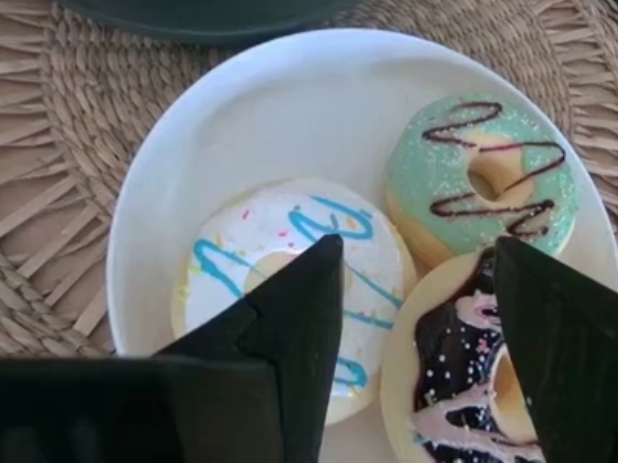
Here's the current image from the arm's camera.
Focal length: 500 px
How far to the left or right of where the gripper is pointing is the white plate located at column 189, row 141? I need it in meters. left: 0.081 m
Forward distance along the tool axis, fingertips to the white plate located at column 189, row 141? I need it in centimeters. 8.9 cm
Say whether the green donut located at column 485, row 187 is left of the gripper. no
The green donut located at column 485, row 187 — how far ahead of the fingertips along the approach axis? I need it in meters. 0.096 m
